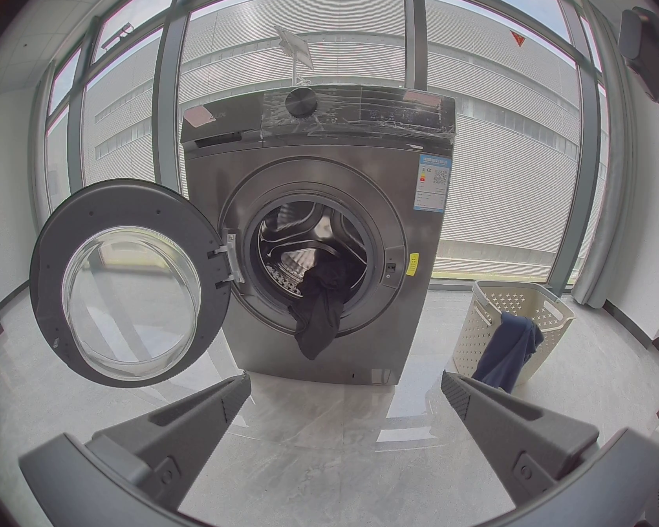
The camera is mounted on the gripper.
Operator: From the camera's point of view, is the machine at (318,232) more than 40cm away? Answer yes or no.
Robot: yes
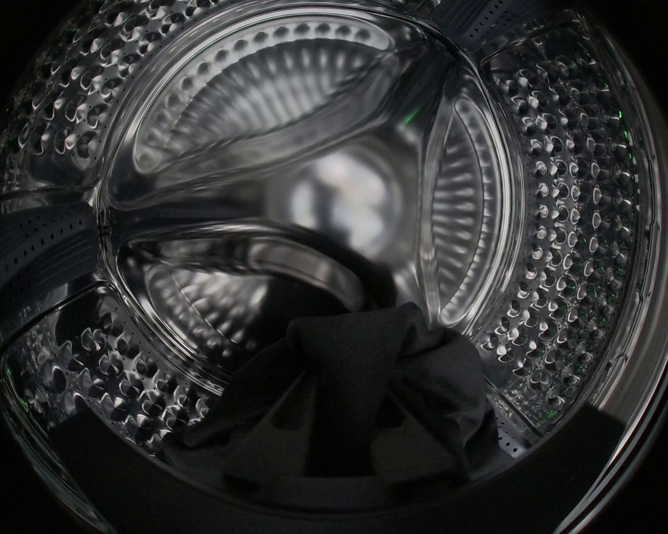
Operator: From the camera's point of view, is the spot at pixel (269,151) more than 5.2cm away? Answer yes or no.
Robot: yes
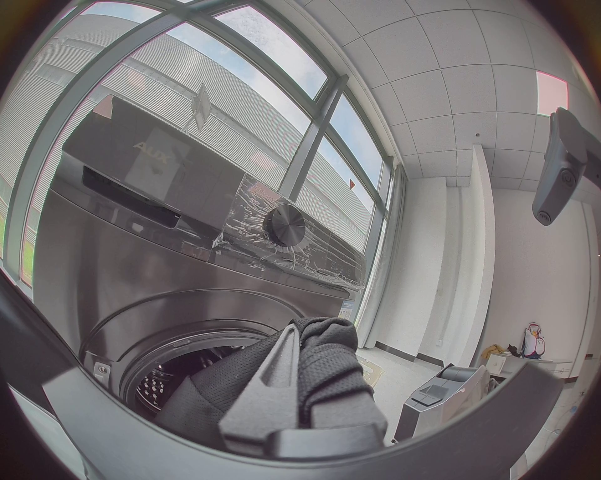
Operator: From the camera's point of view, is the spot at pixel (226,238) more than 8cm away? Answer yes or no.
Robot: yes
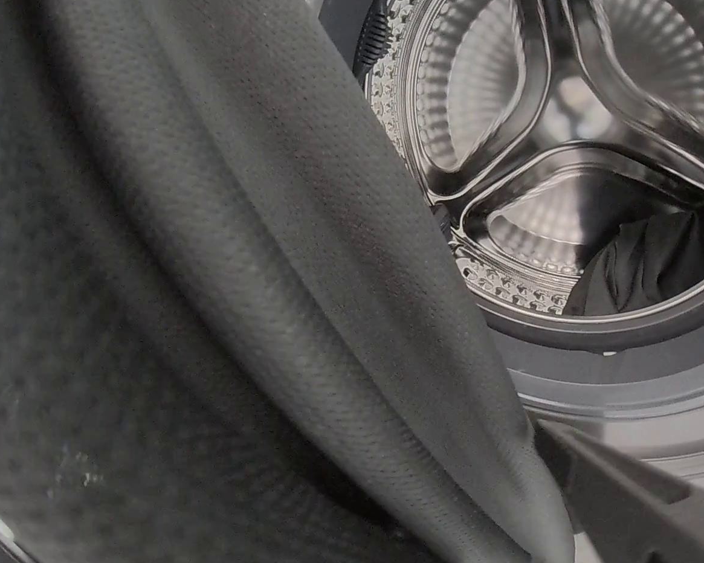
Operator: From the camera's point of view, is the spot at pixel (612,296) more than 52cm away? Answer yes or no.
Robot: no
